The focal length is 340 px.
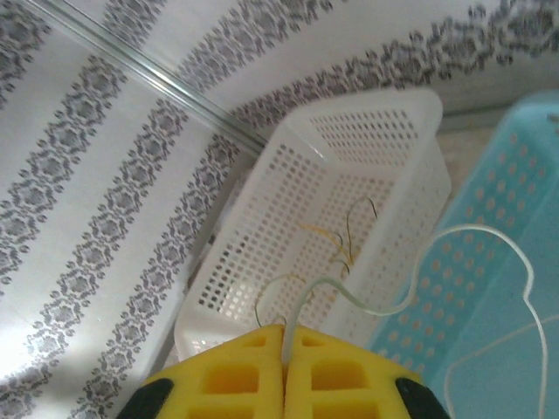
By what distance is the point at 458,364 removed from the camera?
26.5cm

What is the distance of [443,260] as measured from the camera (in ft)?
0.812

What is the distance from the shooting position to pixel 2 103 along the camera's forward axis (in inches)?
22.12

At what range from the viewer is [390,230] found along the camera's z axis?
25.5 cm

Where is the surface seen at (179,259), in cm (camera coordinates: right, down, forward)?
(-21.7, 10.1, 74.3)

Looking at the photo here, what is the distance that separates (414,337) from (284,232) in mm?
259

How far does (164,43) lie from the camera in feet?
1.853

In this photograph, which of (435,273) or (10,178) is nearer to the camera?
(435,273)

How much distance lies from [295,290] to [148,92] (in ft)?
1.626

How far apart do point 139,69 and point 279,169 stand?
384 millimetres

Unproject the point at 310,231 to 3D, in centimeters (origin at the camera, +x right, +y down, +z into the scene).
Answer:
(4.3, 2.6, 48.3)

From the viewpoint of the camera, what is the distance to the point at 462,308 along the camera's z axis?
0.268m

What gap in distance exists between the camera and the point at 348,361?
0.231ft

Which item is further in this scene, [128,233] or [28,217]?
[128,233]

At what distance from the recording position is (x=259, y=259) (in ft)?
1.583

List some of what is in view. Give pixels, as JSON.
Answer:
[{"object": "white cable", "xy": [297, 307]}]

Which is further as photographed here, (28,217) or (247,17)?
(28,217)

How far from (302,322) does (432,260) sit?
0.215 metres
